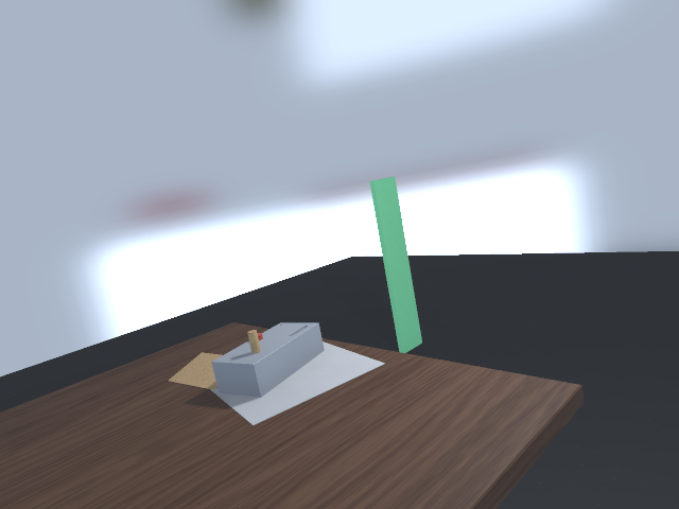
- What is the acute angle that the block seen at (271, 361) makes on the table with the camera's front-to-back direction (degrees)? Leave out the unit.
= 32
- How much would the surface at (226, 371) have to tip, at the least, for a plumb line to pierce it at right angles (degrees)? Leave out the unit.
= 90
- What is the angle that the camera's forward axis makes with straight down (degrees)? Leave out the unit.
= 81
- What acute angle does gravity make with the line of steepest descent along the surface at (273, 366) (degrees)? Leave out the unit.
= 0
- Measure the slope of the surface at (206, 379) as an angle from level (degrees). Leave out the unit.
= 14
